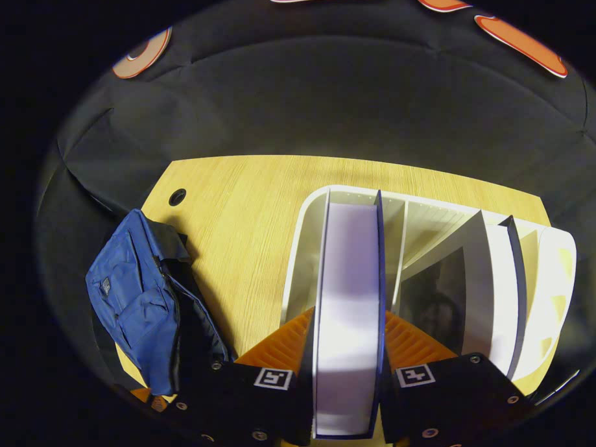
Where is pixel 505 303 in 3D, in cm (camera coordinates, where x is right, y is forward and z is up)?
(10.3, 5.8, -4.7)

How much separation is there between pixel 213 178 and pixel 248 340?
1.345 feet

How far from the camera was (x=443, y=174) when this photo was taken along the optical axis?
37.3 centimetres

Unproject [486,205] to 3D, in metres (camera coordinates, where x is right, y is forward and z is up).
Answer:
(0.408, 0.317, 0.052)

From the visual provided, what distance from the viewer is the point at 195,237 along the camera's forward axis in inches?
15.90

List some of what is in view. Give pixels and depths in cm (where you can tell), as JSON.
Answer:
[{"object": "dark-covered book", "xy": [347, 305], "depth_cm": 9.7}, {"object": "bookshelf", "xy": [311, 253]}]

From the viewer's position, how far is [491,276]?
0.227ft

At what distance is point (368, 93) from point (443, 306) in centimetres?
30.3

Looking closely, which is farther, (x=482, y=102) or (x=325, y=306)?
(x=482, y=102)

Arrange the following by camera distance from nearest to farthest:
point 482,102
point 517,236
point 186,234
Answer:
point 517,236, point 482,102, point 186,234

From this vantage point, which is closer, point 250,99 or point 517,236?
point 517,236

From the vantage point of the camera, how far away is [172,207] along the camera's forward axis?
460 millimetres

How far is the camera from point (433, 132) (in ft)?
0.866

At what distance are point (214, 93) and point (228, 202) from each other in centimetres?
25.7

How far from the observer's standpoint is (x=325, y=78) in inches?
8.58

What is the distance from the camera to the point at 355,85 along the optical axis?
218 millimetres

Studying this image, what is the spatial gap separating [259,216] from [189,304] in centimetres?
22.7

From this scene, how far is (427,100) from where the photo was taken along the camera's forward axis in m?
0.201
